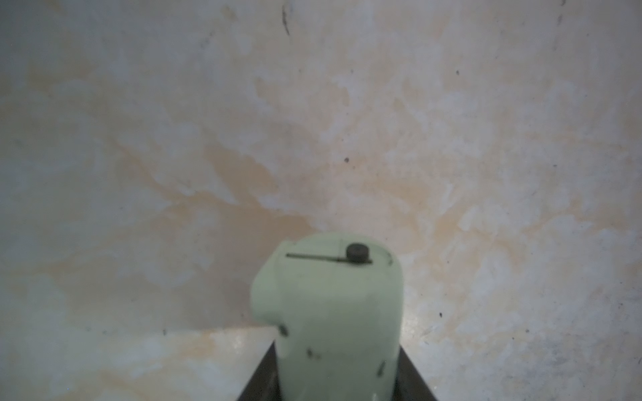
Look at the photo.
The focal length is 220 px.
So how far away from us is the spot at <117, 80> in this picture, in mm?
74mm.
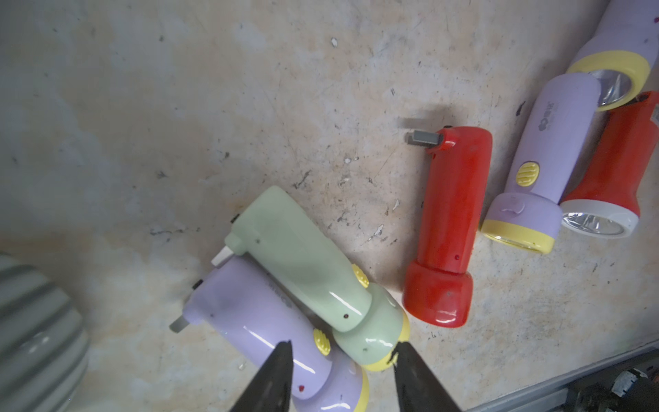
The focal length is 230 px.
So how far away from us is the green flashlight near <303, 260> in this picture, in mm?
121mm.
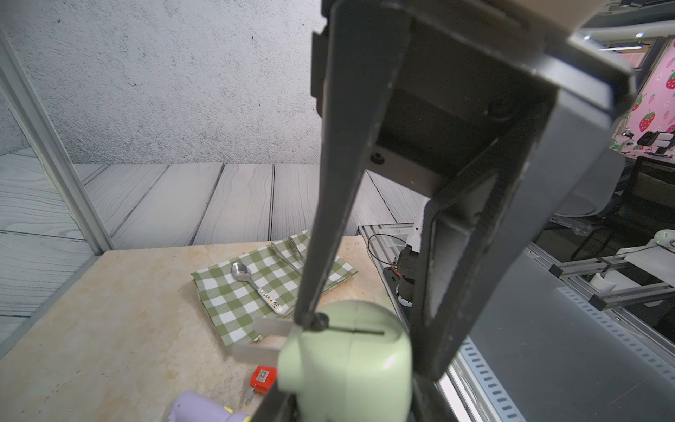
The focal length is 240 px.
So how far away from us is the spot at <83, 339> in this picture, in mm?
411mm.
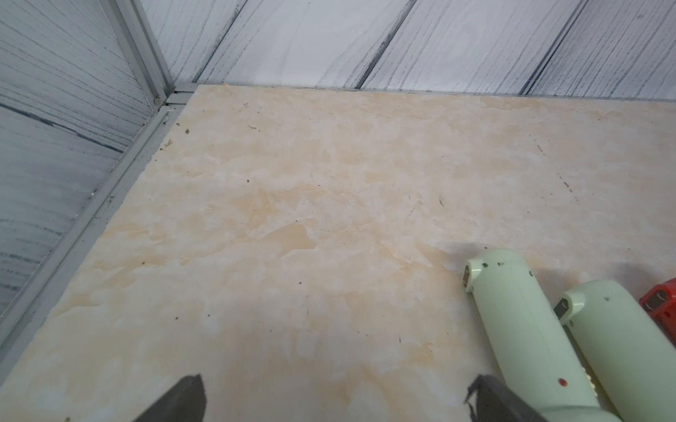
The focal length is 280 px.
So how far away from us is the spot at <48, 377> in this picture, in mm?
152mm.
